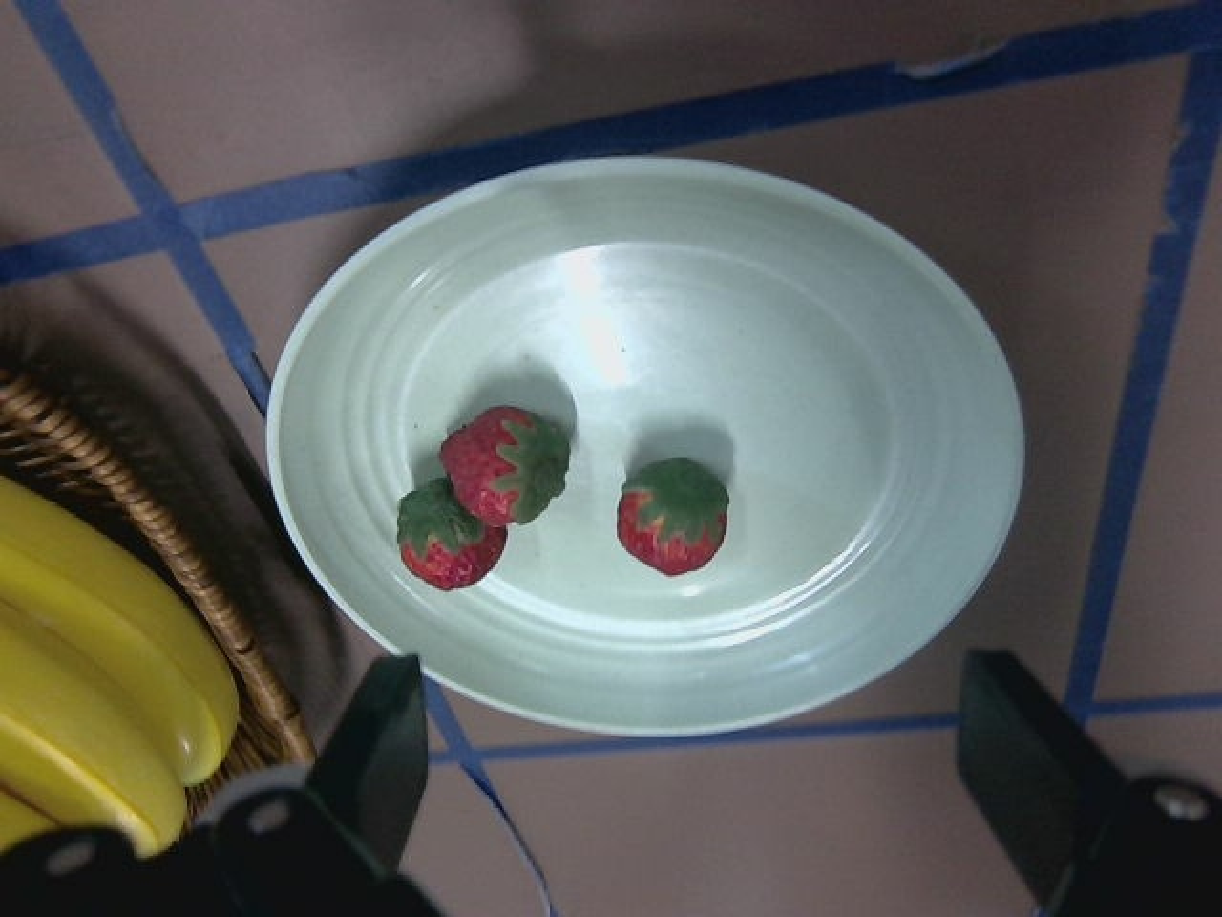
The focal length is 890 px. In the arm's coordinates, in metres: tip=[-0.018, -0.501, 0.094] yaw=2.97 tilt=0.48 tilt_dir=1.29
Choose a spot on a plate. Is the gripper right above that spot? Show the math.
Plate: pixel (715, 314)
Spot straight below the gripper: (694, 377)
Offset right in the picture: about 0.005 m
Offset up in the picture: about 0.019 m
Picture right, in the arm's axes = (cos(yaw), sin(yaw)) = (cos(2.97), sin(2.97)) = (-0.985, 0.171)
Picture up, in the arm's axes = (-sin(yaw), cos(yaw)) = (-0.171, -0.985)
Move = offset right * picture right + offset up * picture up = 0.005 * (-0.985, 0.171) + 0.019 * (-0.171, -0.985) = (-0.008, -0.018) m
New position = tip + move = (-0.018, -0.501) + (-0.008, -0.018) = (-0.026, -0.519) m
Length of the move = sqrt((-0.008)^2 + (-0.018)^2) = 0.01970 m
Lined up (within 0.02 m)? 0.01970 < 0.02, so yes
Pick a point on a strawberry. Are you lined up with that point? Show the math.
Strawberry: pixel (506, 459)
Spot straight below the gripper: (694, 377)
Offset right in the picture: about -0.047 m
Offset up in the picture: about -0.011 m
Picture right, in the arm's axes = (cos(yaw), sin(yaw)) = (cos(2.97), sin(2.97)) = (-0.985, 0.171)
Picture up, in the arm's axes = (-sin(yaw), cos(yaw)) = (-0.171, -0.985)
Move = offset right * picture right + offset up * picture up = -0.047 * (-0.985, 0.171) + (-0.011) * (-0.171, -0.985) = (0.048, 0.003) m
New position = tip + move = (-0.018, -0.501) + (0.048, 0.003) = (0.030, -0.498) m
Length of the move = sqrt(0.048^2 + 0.003^2) = 0.048 m
Lined up (within 0.02 m)? 0.048 >= 0.02, so no
